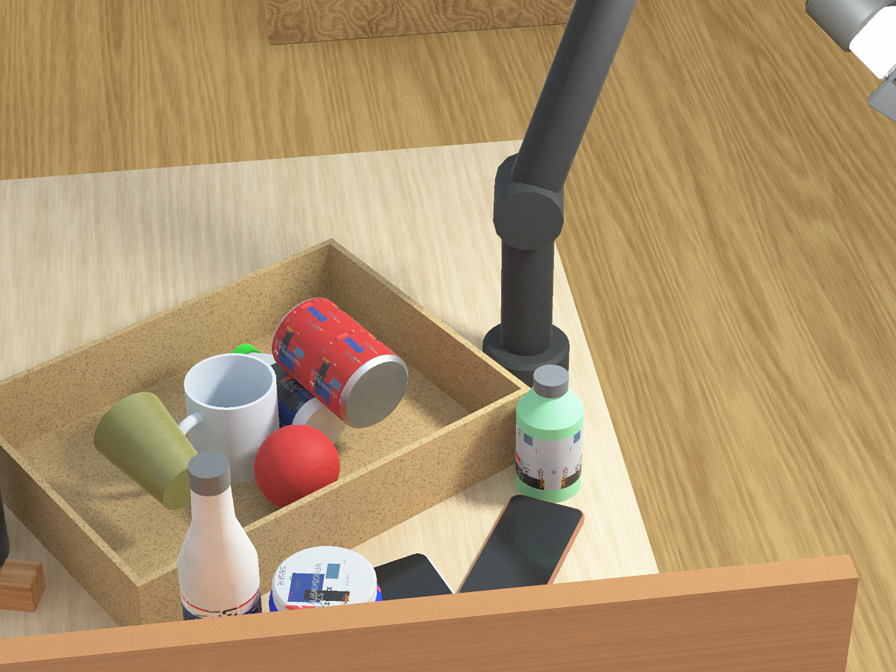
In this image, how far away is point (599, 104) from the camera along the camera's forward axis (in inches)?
141.80

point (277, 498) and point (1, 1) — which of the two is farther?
point (1, 1)

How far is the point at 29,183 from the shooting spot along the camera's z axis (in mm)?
2287

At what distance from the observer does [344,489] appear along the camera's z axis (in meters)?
1.781

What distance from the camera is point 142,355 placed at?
6.481ft

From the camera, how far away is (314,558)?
64.31 inches

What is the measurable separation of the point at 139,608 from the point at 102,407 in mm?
324

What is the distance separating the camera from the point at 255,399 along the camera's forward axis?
6.318 ft

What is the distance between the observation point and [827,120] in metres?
3.557

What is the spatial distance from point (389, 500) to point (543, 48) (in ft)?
6.709

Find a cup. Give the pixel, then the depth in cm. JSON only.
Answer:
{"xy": [148, 448], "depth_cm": 178.0}

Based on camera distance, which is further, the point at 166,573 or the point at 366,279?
the point at 366,279

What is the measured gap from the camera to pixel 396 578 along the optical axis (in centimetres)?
178.3

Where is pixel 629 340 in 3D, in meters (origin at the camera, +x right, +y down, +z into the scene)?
(0.258, 0.007, 3.075)

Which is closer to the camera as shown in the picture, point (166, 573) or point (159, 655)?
point (159, 655)

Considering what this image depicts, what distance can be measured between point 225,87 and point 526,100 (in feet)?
1.672

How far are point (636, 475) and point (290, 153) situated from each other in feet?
3.114

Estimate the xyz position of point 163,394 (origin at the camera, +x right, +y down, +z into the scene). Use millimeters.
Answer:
(-263, 54, 1990)

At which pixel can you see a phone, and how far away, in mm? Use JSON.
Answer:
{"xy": [525, 546], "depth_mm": 1813}
